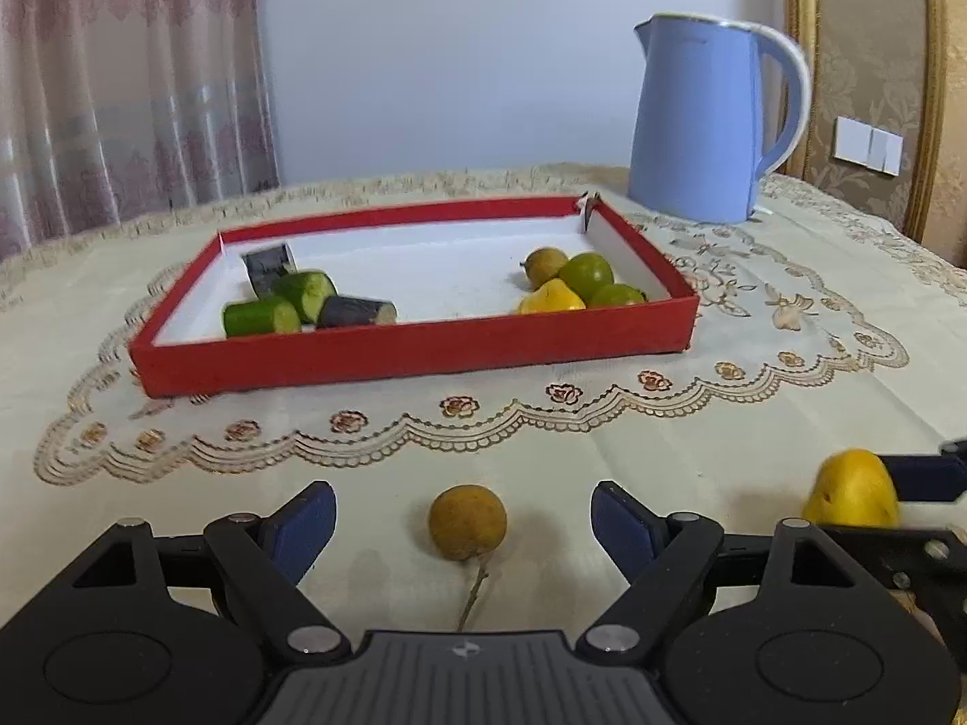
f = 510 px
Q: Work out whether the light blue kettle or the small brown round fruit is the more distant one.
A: It would be the light blue kettle.
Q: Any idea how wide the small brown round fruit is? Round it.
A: Maybe 0.03m.
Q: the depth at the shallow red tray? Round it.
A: I'd say 0.25m.
